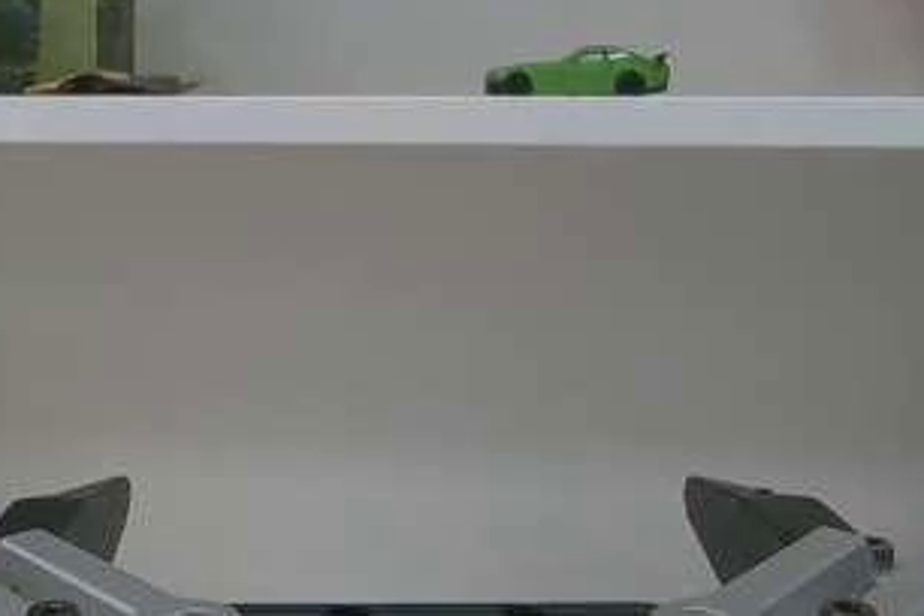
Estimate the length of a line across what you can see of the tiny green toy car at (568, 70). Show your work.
Real size ≈ 8.0 cm
Endpoints: (490, 70), (671, 70)
Size in the image = 671 − 490 = 181 px
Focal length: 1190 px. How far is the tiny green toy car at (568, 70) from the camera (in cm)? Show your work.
Distance from the camera = focal length × real size / size in the image = 1190 × 8.0 / 181 = 52.6 cm
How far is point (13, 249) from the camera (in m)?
0.719
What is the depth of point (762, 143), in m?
0.431
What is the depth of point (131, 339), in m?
0.715
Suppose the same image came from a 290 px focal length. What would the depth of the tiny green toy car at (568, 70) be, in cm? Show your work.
Distance from the camera = focal length × real size / size in the image = 290 × 8.0 / 181 = 12.8 cm
